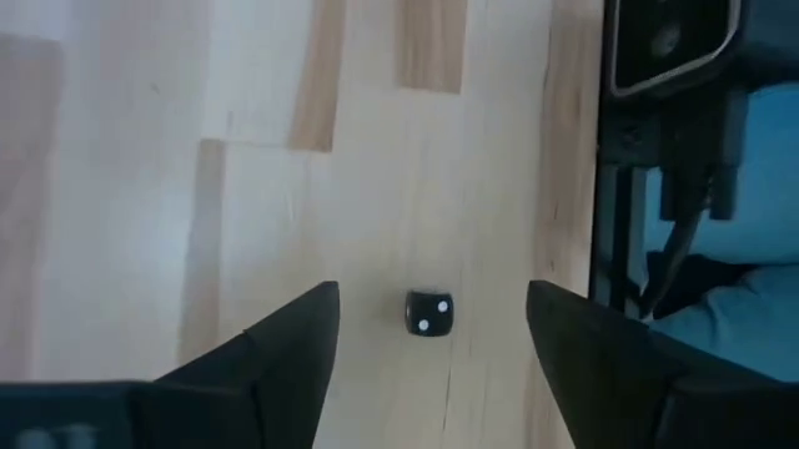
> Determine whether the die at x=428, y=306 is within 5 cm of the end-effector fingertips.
yes
